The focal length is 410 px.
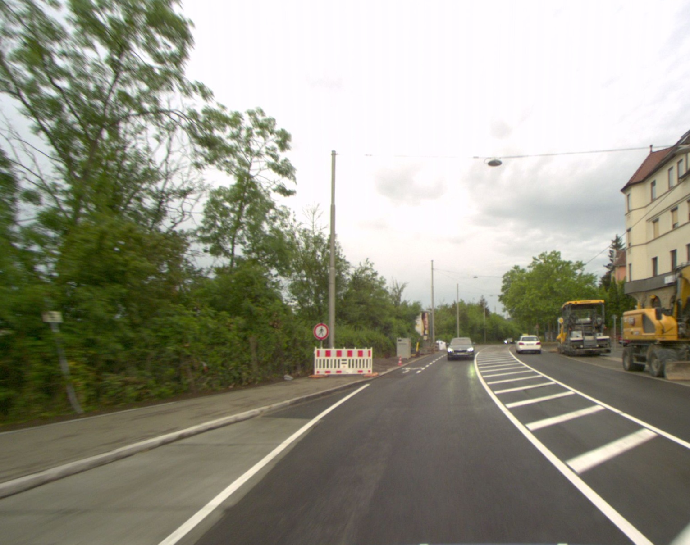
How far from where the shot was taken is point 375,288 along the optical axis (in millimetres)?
29810

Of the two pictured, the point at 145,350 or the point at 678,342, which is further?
the point at 678,342

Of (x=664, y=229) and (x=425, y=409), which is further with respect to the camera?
(x=664, y=229)

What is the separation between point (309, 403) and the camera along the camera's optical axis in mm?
10305

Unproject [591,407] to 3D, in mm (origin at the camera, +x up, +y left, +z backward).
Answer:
(-3090, -5733, -8293)

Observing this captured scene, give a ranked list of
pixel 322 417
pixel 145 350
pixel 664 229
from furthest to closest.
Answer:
pixel 664 229 → pixel 145 350 → pixel 322 417

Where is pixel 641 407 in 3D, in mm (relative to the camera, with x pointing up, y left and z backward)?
(-3045, -6821, -8004)

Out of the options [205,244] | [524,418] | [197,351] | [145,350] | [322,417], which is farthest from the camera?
[205,244]

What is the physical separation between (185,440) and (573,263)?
56.3 meters

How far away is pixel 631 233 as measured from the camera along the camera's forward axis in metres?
34.0

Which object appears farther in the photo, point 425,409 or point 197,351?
point 197,351

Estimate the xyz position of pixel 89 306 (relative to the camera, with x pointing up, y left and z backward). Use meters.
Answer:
(-0.73, 4.60, -8.71)

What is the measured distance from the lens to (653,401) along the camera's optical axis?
869 centimetres

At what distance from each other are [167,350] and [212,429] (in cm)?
296

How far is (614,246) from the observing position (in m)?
71.4

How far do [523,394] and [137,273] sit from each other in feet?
32.8

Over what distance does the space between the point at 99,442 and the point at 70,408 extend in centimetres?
165

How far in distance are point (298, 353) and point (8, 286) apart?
822cm

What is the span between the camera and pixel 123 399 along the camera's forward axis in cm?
901

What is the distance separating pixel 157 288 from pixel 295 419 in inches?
200

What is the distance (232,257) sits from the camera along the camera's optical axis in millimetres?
19330

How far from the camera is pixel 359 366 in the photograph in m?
18.4

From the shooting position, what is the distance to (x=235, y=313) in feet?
52.6
